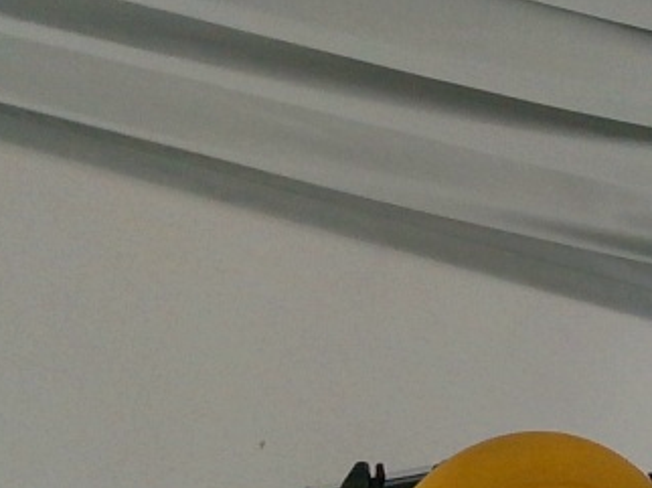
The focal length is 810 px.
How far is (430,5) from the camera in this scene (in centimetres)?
58.1

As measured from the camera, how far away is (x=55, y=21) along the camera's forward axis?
0.731m

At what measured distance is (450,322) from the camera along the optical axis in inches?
35.59

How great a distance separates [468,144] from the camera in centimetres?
77.1

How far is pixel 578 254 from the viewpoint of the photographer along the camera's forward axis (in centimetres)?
91.6

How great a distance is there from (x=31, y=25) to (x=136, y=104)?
5.03 inches

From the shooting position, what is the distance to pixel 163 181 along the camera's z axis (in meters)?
0.959

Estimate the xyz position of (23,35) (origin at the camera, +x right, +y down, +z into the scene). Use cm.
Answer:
(-26.4, -18.3, 76.0)

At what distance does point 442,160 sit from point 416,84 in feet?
0.460

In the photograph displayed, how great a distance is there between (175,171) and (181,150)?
2.6 centimetres

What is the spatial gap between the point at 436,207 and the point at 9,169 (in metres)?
0.487

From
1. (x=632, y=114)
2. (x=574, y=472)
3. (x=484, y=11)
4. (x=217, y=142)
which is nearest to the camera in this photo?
(x=574, y=472)

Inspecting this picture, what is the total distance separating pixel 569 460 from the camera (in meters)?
0.081

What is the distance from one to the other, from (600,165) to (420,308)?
26.5cm

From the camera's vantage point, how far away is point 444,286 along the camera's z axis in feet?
3.003

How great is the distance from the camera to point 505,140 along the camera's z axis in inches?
29.46

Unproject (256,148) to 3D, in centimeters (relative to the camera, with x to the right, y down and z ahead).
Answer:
(-7.2, -10.0, 88.2)

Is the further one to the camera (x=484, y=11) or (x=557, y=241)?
(x=557, y=241)

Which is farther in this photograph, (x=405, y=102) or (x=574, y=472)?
(x=405, y=102)

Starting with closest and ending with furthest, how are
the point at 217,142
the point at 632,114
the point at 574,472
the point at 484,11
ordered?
1. the point at 574,472
2. the point at 484,11
3. the point at 632,114
4. the point at 217,142

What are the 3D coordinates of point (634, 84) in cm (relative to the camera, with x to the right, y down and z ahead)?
(24.3, -12.6, 61.8)

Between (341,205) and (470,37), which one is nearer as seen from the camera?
(470,37)

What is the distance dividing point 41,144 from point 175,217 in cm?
17.7
